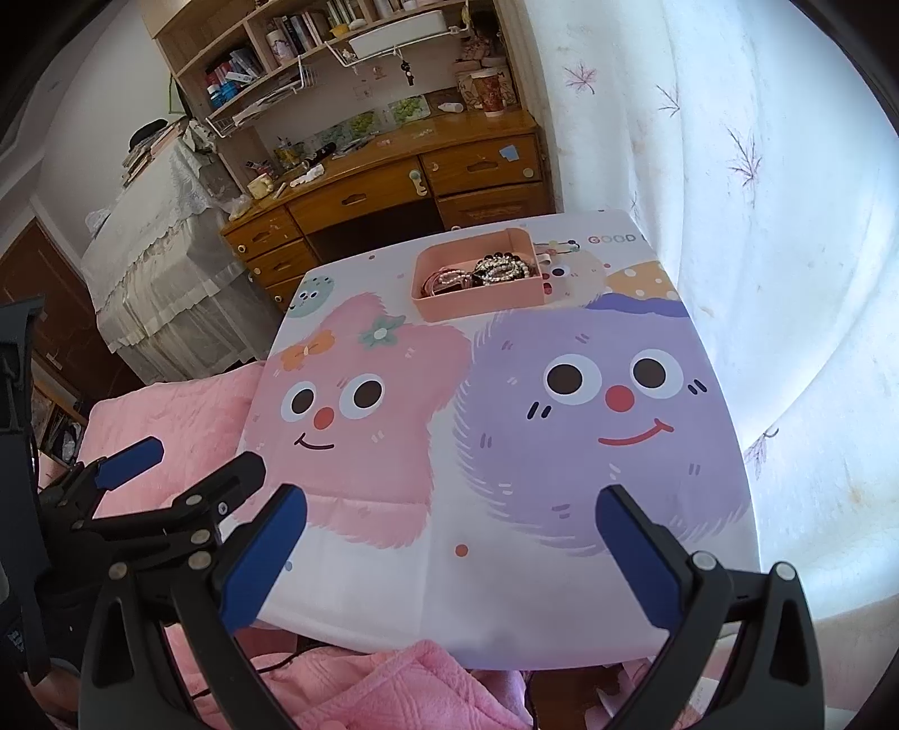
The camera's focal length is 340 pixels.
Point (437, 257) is one inch above the tabletop.
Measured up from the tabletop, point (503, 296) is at one inch.
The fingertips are eight inches off the tabletop.
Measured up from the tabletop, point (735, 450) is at zero inches.
